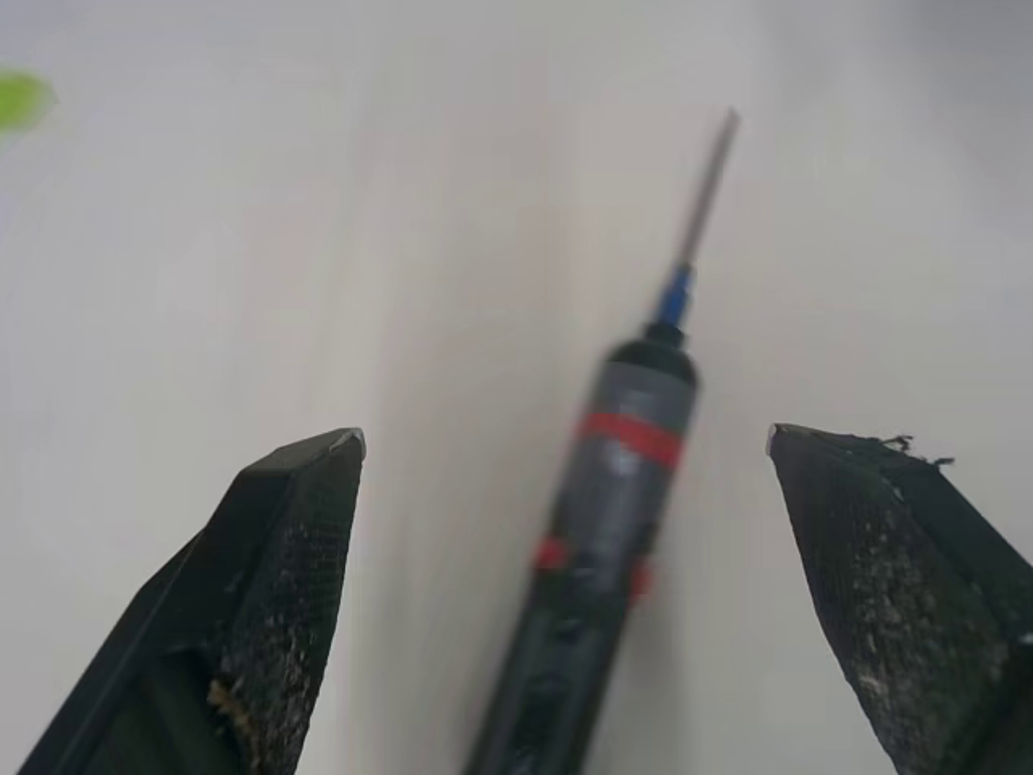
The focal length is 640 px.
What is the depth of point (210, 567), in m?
0.063
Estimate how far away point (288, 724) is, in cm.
7.0
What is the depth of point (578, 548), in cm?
18.0
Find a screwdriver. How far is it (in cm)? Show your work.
Pixel: (589, 577)
Opposite edges: (577, 435), (675, 467)
Size in the image = √((675 − 577)² + (467 − 435)²) = 103 px
True size ≈ 3.0 cm
Depth = focal length × true size / size in the image = 640 × 3.0 / 103 = 18.6 cm
